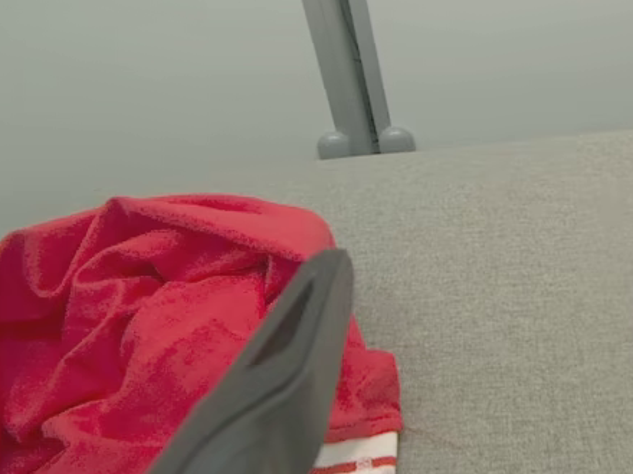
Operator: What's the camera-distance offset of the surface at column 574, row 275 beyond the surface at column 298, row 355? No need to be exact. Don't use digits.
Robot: Twenty-two centimetres
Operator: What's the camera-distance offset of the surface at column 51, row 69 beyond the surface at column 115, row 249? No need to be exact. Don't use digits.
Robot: Fifty-eight centimetres
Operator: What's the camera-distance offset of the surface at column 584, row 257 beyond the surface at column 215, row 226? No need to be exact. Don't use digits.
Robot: Seven centimetres
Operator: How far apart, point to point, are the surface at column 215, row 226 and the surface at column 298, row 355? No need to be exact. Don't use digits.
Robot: Seventeen centimetres
